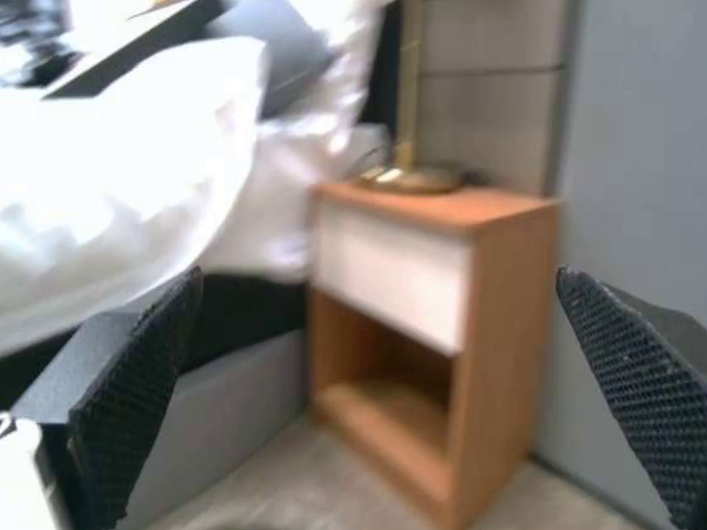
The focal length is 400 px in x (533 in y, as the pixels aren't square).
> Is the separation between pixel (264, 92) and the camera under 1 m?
Yes
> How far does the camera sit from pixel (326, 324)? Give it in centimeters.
Pixel (326, 324) sits about 90.7 cm away.
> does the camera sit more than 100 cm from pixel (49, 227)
No
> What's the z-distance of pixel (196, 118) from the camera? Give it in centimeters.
56.5 cm, roughly.
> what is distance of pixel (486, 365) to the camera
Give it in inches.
Maybe 25.9 in.
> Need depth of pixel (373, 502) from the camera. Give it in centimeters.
Roughly 77.6 cm from the viewpoint.
